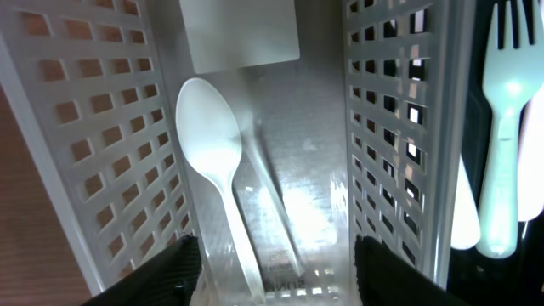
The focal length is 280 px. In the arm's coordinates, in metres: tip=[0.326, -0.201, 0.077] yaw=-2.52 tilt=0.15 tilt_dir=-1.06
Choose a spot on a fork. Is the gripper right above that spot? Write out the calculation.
Fork: pixel (514, 65)
Going straight down, the gripper lands at: (270, 166)
Error right in the picture ≈ 0.127 m
Error up in the picture ≈ 0.064 m
Picture right, in the arm's axes = (cos(yaw), sin(yaw)) = (cos(-2.52), sin(-2.52)) = (-0.813, -0.582)
Picture up, in the arm's axes = (-sin(yaw), cos(yaw)) = (0.582, -0.813)
Move = error right × picture right + error up × picture up = 0.127 × (-0.813, -0.582) + 0.064 × (0.582, -0.813) = (-0.066, -0.126) m
New position = tip + move = (0.326, -0.201) + (-0.066, -0.126) = (0.260, -0.327) m
Length of the move = √((-0.066)² + (-0.126)²) = 0.142 m
Lined up (within 0.02 m)? 0.142 ≥ 0.02, so no
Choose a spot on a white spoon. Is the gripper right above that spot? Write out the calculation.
White spoon: pixel (208, 132)
Going straight down, the gripper lands at: (270, 166)
Error right in the picture ≈ -0.037 m
Error up in the picture ≈ 0.023 m
Picture right, in the arm's axes = (cos(yaw), sin(yaw)) = (cos(-2.52), sin(-2.52)) = (-0.813, -0.582)
Picture up, in the arm's axes = (-sin(yaw), cos(yaw)) = (0.582, -0.813)
Move = error right × picture right + error up × picture up = -0.037 × (-0.813, -0.582) + 0.023 × (0.582, -0.813) = (0.043, 0.003) m
New position = tip + move = (0.326, -0.201) + (0.043, 0.003) = (0.369, -0.198) m
Length of the move = √(0.043² + 0.003²) = 0.043 m
Lined up (within 0.02 m)? 0.043 ≥ 0.02, so no
